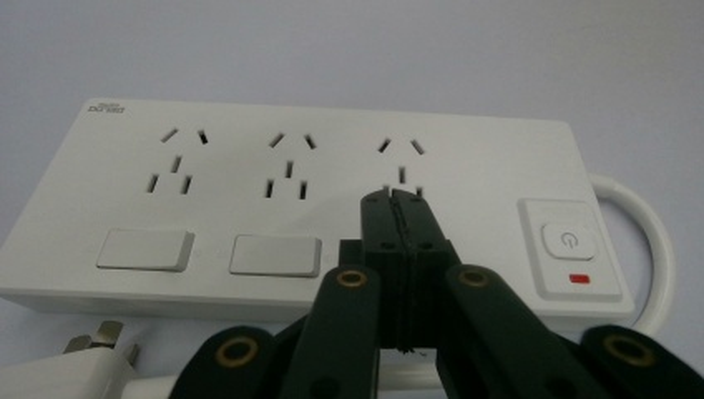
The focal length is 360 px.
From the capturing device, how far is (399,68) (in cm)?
21.1

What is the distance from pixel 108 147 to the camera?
0.471ft

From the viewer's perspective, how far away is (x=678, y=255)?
0.519 feet

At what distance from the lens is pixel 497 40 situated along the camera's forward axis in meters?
0.226

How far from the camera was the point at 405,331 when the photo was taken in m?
0.081

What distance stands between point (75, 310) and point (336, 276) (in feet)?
0.376

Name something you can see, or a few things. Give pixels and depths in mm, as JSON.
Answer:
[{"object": "power button", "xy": [567, 241], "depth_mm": 128}, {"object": "white plug", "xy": [92, 358], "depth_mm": 100}, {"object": "power strip", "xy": [308, 208], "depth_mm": 134}]

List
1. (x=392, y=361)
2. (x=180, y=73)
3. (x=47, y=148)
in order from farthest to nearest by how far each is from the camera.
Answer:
(x=180, y=73) > (x=47, y=148) > (x=392, y=361)

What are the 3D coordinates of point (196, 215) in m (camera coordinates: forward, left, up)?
(0.130, 0.056, -0.006)

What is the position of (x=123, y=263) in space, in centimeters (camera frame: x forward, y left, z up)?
(11.9, 7.6, -2.1)

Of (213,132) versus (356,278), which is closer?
(356,278)

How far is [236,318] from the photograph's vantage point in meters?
0.130

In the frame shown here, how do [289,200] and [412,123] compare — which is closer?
[289,200]

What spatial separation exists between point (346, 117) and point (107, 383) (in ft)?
0.405

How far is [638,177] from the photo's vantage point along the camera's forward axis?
0.179m

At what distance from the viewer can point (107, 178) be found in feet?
0.446

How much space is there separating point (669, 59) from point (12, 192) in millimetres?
369

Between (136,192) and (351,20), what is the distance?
16.9 cm
